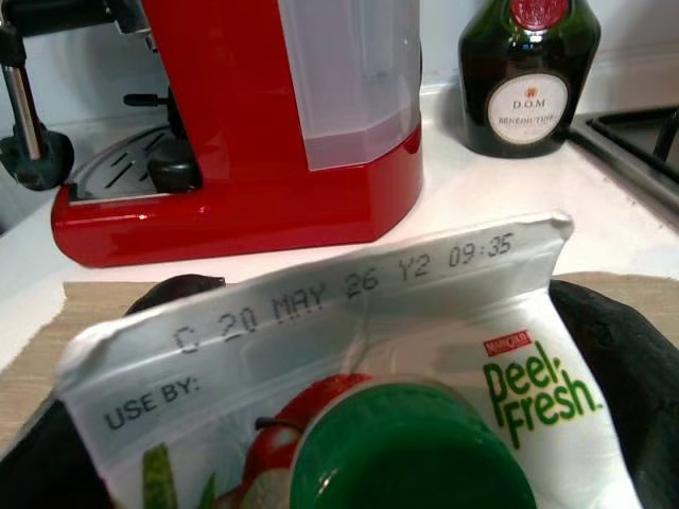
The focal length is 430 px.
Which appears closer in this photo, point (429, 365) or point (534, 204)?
point (429, 365)

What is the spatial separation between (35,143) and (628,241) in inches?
14.15

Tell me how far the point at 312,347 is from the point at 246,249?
0.220m

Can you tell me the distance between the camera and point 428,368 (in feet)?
0.213

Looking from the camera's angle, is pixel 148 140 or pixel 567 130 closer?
pixel 567 130

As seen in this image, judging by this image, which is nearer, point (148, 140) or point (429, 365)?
point (429, 365)

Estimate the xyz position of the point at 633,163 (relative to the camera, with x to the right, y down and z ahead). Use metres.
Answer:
(0.200, -0.057, 0.290)

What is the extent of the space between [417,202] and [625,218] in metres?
0.129

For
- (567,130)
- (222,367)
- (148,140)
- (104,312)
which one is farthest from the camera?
(148,140)

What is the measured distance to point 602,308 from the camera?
69mm

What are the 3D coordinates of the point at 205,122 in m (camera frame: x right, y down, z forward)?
(-0.073, -0.068, 0.234)

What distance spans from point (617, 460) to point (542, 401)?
12 millimetres

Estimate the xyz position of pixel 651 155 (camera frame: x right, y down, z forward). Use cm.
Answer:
(21.3, -6.3, 29.1)

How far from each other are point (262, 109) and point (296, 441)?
0.197 meters

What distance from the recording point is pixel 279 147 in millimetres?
238

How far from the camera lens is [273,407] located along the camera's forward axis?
0.202 ft

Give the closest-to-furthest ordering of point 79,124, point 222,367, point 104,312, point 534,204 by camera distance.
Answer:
point 222,367 < point 104,312 < point 534,204 < point 79,124

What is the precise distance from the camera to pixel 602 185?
29.6cm

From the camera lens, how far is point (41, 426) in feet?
0.184

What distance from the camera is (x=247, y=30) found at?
205 millimetres

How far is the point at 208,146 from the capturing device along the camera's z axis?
242 mm

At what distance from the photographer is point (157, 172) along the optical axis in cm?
27.3
